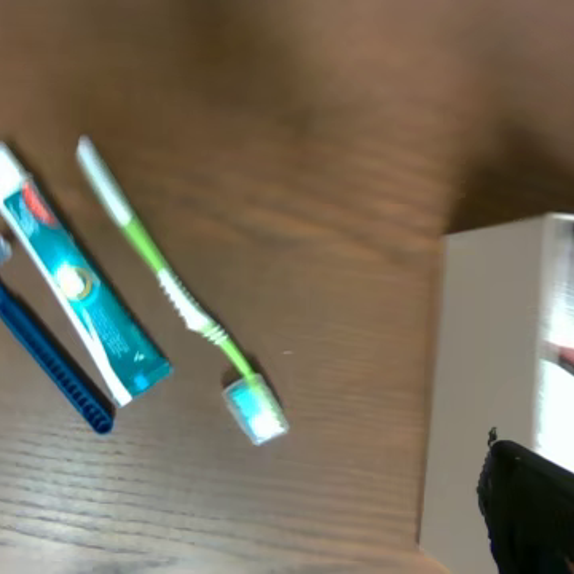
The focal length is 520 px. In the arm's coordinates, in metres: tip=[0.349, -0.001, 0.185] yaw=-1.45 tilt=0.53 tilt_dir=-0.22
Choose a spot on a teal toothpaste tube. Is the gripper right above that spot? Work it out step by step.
Teal toothpaste tube: pixel (133, 365)
Spot straight below the gripper: (150, 362)
Error right in the picture ≈ -0.010 m
Error up in the picture ≈ -0.001 m
Picture right, in the arm's axes = (cos(yaw), sin(yaw)) = (cos(-1.45), sin(-1.45)) = (0.121, -0.993)
Picture up, in the arm's axes = (-sin(yaw), cos(yaw)) = (0.993, 0.121)
Move = error right × picture right + error up × picture up = -0.010 × (0.121, -0.993) + (-0.001) × (0.993, 0.121) = (-0.002, 0.010) m
New position = tip + move = (0.349, -0.001) + (-0.002, 0.010) = (0.347, 0.009) m
Length of the move = √((-0.002)² + 0.010²) = 0.010 m
Lined up (within 0.02 m)? 0.010 < 0.02, so yes
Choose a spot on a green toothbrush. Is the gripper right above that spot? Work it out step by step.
Green toothbrush: pixel (254, 405)
Spot straight below the gripper: (150, 362)
Error right in the picture ≈ 0.059 m
Error up in the picture ≈ -0.024 m
Picture right, in the arm's axes = (cos(yaw), sin(yaw)) = (cos(-1.45), sin(-1.45)) = (0.121, -0.993)
Picture up, in the arm's axes = (-sin(yaw), cos(yaw)) = (0.993, 0.121)
Move = error right × picture right + error up × picture up = 0.059 × (0.121, -0.993) + (-0.024) × (0.993, 0.121) = (-0.017, -0.061) m
New position = tip + move = (0.349, -0.001) + (-0.017, -0.061) = (0.332, -0.062) m
Length of the move = √((-0.017)² + (-0.061)²) = 0.063 m
Lined up (within 0.02 m)? 0.063 ≥ 0.02, so no
